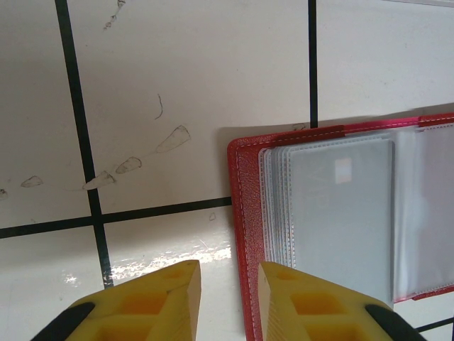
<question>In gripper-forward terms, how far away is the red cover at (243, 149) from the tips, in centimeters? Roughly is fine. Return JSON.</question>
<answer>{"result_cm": 4}</answer>
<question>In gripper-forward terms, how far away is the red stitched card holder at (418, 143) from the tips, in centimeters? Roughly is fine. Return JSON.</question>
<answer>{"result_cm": 6}</answer>
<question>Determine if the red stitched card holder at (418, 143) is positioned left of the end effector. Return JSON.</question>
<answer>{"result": false}</answer>
